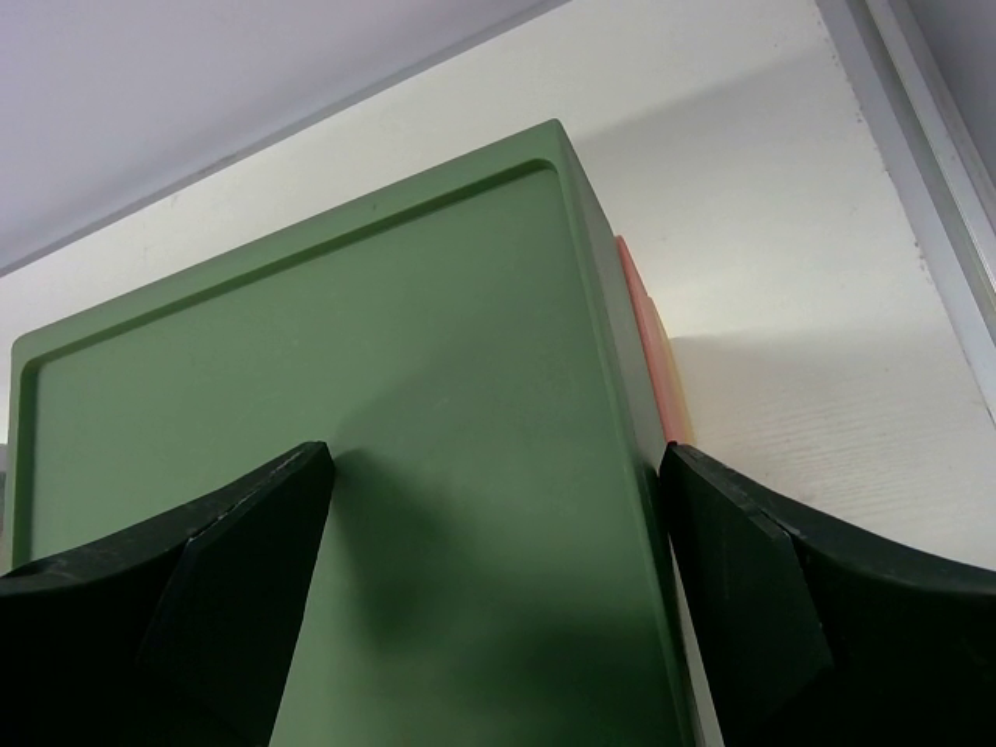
Operator: Looking at the gripper, is the green drawer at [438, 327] off to its left or its right?
Robot: left
Operator: How far does the arm still need to advance before the fingertips are even with the green drawer (centimeters)?
Robot: 2.1
